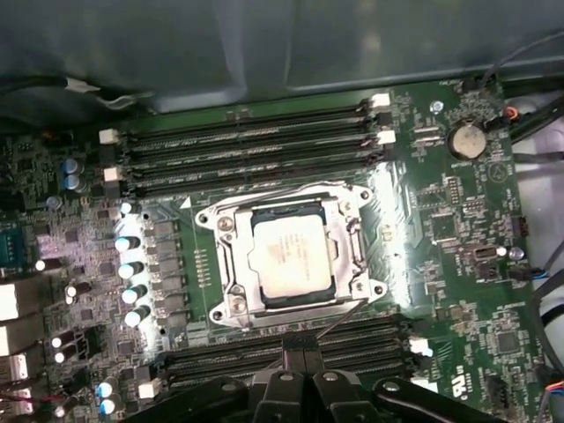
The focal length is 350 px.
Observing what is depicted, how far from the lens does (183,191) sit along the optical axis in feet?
0.653

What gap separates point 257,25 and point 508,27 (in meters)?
0.120

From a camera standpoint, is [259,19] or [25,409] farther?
[25,409]

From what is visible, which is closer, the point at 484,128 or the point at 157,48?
the point at 157,48

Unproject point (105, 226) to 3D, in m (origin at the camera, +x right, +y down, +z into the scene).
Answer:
(-0.099, 0.006, 0.197)

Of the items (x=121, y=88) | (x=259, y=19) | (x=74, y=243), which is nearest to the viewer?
(x=259, y=19)

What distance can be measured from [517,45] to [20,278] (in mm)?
285

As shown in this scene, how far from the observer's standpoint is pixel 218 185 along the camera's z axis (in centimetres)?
19.9

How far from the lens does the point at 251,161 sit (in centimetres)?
19.9

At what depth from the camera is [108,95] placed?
0.566 feet

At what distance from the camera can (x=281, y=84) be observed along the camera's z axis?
0.187 metres

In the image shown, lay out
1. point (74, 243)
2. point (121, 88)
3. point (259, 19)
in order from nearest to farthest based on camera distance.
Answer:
point (259, 19) < point (121, 88) < point (74, 243)

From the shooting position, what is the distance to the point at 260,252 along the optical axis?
7.62 inches

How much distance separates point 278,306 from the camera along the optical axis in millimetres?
199

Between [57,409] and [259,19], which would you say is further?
[57,409]

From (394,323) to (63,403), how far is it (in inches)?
7.32

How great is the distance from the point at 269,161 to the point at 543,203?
0.595 feet

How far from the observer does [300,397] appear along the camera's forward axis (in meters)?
0.095

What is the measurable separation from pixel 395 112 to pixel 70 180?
18.8cm

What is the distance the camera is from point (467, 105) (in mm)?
211

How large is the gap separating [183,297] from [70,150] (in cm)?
10.5

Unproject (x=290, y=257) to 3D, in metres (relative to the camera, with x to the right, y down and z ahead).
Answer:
(0.006, 0.024, 0.194)

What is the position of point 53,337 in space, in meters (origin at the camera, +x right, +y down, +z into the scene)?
(-0.120, 0.065, 0.183)
